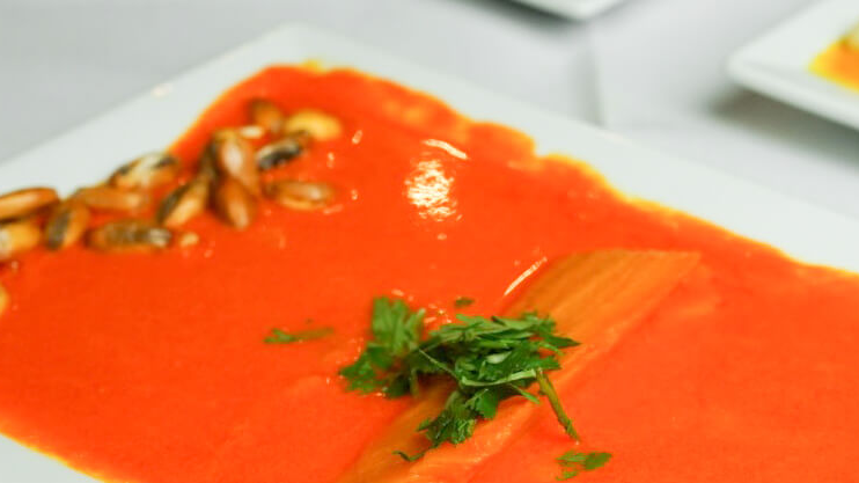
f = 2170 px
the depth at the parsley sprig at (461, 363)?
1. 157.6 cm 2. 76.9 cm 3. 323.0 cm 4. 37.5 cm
4. 37.5 cm
